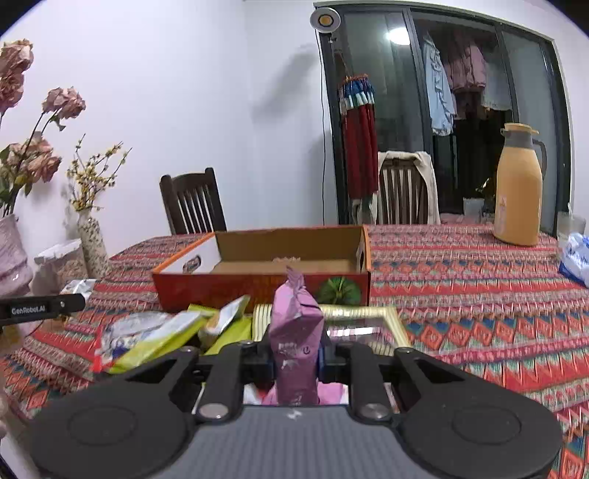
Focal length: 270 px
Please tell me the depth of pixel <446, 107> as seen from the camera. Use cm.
~204.1 cm

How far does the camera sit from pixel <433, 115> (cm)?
~200.3 cm

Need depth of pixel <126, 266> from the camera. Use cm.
~67.4 cm

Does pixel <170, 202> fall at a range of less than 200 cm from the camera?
Yes

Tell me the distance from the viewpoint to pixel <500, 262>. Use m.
~0.459 m

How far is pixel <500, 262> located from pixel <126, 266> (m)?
~0.940 m

